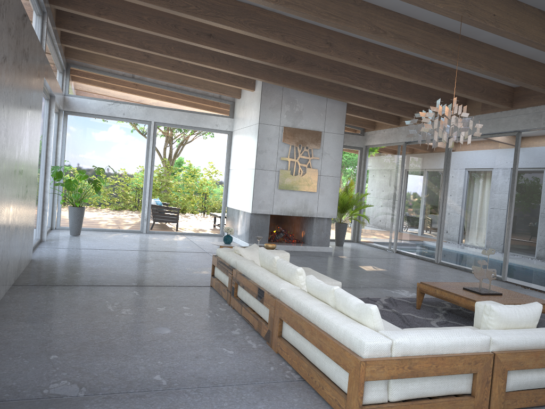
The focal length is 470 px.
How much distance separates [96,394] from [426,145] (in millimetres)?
9630

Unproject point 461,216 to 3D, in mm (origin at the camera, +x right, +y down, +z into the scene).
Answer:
(3906, 247, 9743)

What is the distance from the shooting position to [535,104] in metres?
8.06

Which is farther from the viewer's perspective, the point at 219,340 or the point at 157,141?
the point at 157,141

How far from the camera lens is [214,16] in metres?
6.56

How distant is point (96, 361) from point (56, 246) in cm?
551

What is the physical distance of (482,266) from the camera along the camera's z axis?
9124 millimetres

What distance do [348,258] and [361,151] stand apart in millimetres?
4348

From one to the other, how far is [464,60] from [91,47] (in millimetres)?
6806

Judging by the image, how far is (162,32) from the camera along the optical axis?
7.46 metres

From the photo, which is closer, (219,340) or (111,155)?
(219,340)

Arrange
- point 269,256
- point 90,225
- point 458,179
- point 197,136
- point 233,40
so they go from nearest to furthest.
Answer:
point 269,256 < point 233,40 < point 458,179 < point 90,225 < point 197,136

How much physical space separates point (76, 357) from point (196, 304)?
6.05ft

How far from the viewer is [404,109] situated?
1048cm

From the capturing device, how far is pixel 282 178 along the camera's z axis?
33.5ft

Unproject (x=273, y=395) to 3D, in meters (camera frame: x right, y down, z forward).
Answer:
(0.01, 1.25, 3.08)

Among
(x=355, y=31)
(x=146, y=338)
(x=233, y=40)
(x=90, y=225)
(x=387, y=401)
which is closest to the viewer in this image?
(x=387, y=401)

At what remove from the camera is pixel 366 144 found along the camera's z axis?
13.2m

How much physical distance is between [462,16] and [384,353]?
4.06 metres

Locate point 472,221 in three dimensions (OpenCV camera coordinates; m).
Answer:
(4.00, 0.35, 9.45)

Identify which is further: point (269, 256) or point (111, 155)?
point (111, 155)

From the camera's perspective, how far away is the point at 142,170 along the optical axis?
11295 mm

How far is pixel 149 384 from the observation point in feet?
10.2
